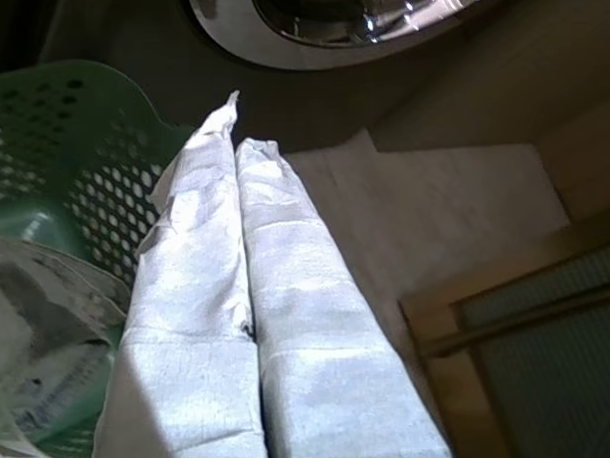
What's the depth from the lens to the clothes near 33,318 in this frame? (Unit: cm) Roughly 71.5 centimeters.
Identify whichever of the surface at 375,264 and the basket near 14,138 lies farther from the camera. The surface at 375,264.
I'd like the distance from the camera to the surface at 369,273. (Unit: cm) Roughly 121.0 centimeters.
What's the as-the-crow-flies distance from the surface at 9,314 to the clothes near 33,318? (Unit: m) Roughly 0.028 meters.
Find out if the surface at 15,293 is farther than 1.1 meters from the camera Nope.
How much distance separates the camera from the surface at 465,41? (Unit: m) Roughly 1.060 meters.
